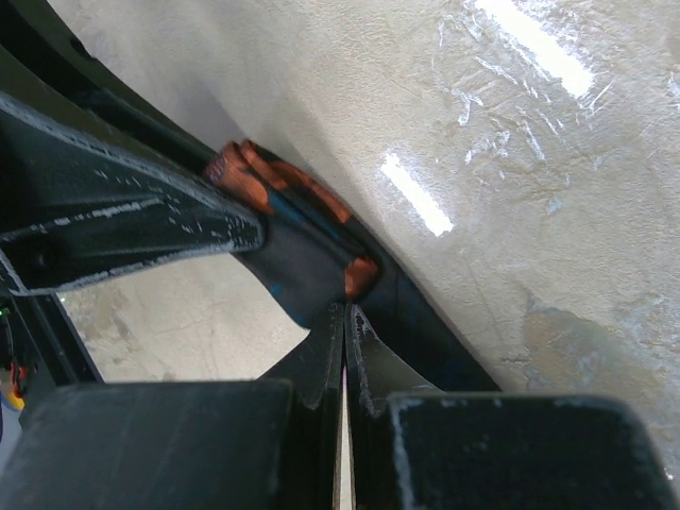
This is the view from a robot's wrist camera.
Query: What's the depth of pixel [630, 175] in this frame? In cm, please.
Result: Approximately 11.4 cm
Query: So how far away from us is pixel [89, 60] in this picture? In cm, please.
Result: Approximately 13.7 cm
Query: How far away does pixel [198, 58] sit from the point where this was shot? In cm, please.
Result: Approximately 19.8 cm
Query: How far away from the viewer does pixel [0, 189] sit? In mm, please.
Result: Approximately 122 mm
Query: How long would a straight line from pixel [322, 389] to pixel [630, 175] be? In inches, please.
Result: Approximately 4.0 in
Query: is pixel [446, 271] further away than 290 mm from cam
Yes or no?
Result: No
